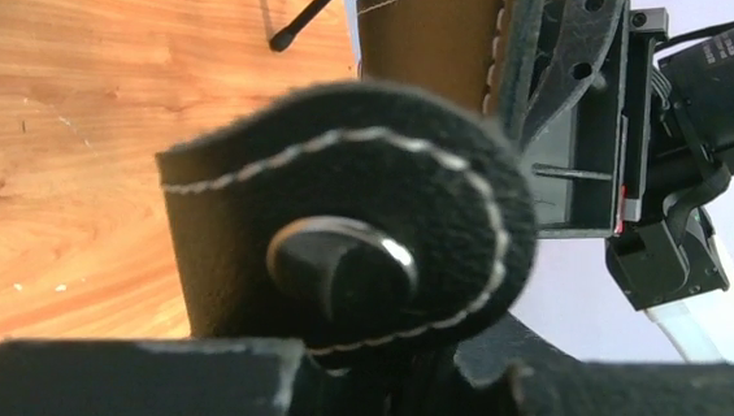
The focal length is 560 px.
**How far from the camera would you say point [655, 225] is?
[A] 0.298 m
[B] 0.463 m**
A

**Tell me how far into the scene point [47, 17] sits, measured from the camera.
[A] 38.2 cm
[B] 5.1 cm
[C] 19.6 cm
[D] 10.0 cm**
A

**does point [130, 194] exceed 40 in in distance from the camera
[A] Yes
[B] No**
B

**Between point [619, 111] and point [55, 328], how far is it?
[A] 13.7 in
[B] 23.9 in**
A

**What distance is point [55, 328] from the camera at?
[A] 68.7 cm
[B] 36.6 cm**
B

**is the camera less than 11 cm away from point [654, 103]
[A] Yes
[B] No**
B

